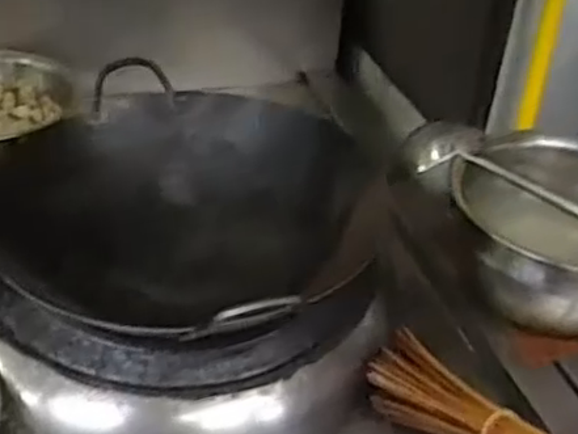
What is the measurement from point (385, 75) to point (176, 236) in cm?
62.2

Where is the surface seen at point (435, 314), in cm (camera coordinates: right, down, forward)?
(19.5, 12.9, 109.7)

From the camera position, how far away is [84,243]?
3.407ft

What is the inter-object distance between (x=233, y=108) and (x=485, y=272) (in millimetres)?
382

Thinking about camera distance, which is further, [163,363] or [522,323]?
[522,323]

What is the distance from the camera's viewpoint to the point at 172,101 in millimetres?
1104

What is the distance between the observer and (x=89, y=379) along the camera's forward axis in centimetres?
82.1

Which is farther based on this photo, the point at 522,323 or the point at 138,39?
the point at 138,39

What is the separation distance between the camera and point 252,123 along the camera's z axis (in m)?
1.067

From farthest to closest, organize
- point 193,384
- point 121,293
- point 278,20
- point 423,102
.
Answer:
point 278,20 > point 423,102 > point 121,293 > point 193,384

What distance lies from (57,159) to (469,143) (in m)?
0.524

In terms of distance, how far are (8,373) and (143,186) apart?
32.6 cm

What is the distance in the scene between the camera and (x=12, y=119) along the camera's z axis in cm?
131.9

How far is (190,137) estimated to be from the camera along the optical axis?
1.102m

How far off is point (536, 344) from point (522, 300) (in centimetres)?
5.4

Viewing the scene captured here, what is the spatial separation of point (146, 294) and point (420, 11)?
0.682m

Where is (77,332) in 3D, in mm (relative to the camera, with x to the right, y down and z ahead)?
(-211, 116, 845)

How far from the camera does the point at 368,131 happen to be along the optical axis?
1.579m

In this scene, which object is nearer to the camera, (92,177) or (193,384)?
(193,384)

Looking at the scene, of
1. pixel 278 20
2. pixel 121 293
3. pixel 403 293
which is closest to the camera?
pixel 121 293

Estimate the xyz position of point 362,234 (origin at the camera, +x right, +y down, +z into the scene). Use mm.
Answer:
(88, 20, 992)

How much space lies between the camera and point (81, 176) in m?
1.052

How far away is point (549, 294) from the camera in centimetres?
95.9
